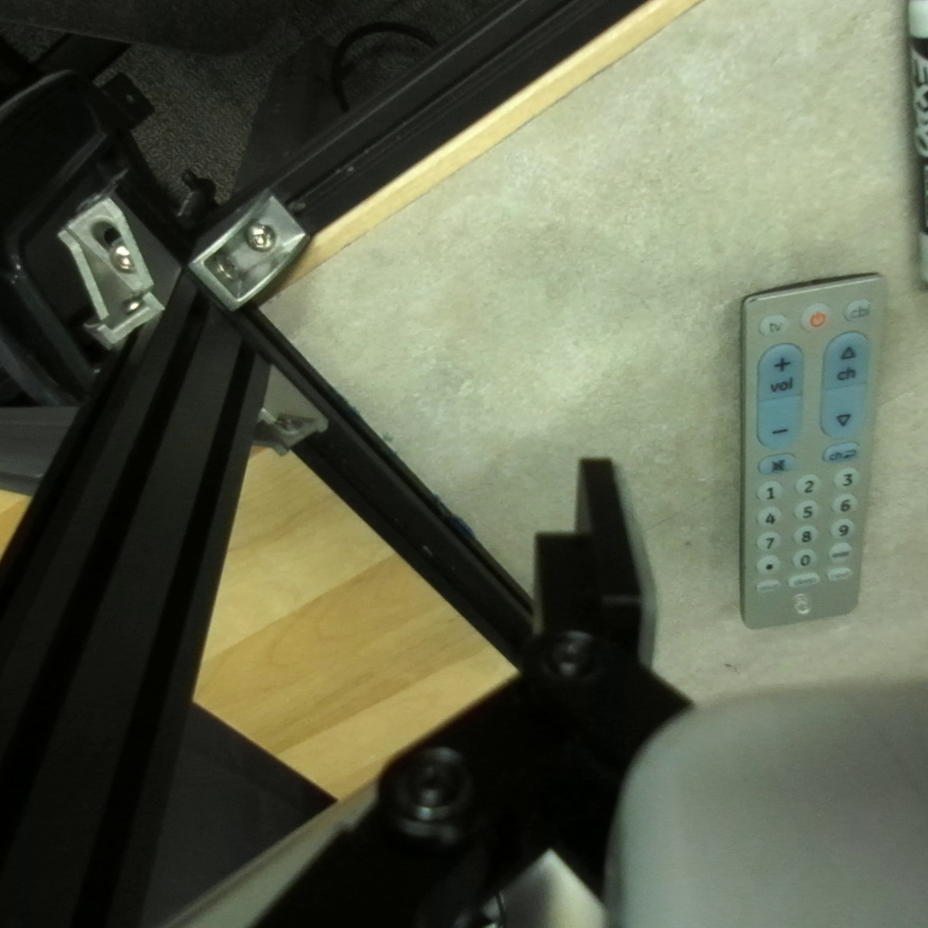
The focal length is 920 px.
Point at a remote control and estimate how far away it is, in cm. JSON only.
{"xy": [810, 320], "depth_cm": 30.8}
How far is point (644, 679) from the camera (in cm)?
10.2
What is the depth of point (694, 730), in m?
0.079
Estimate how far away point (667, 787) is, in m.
0.074
